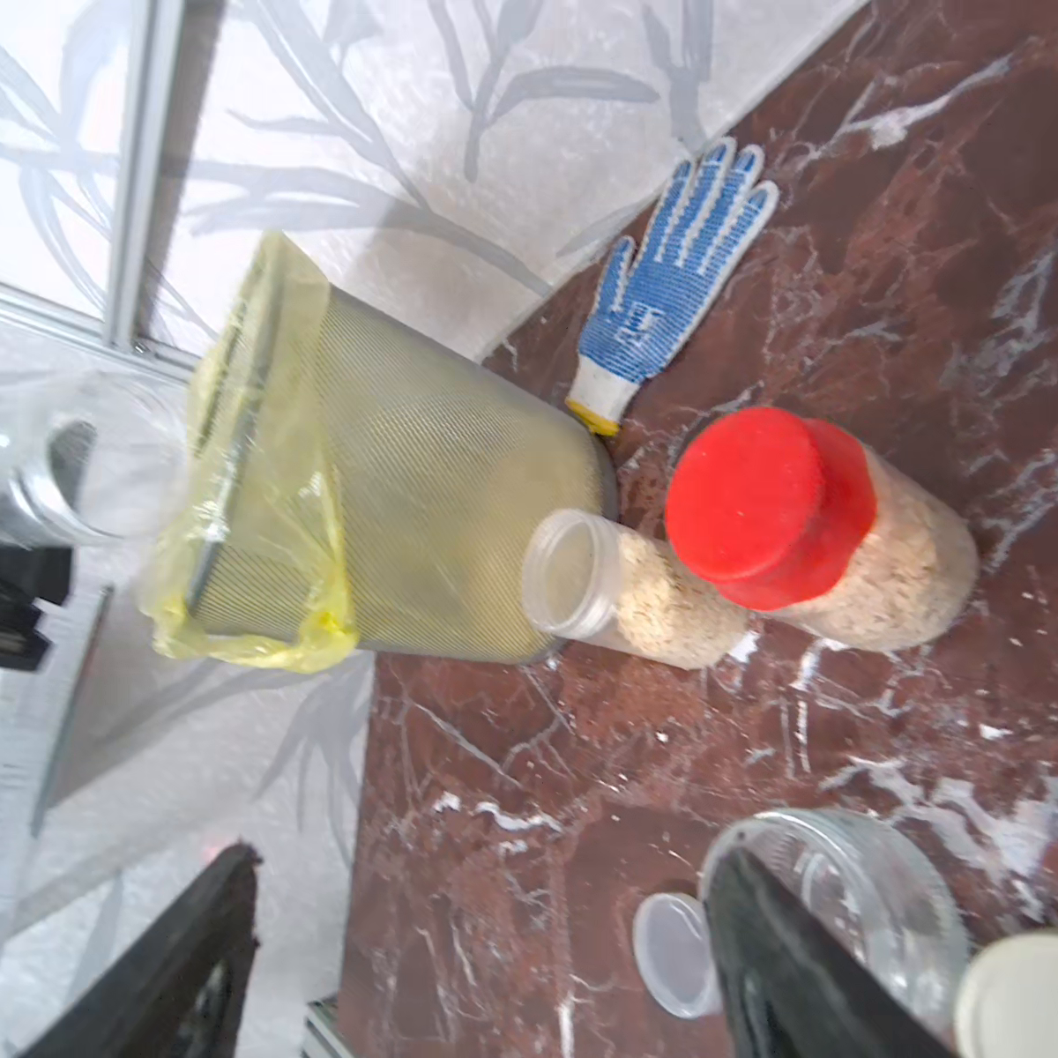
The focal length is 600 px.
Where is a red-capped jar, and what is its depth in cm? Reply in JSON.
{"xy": [817, 538], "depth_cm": 20.4}
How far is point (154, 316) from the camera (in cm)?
75.3
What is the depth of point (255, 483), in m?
0.299
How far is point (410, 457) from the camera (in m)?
0.366
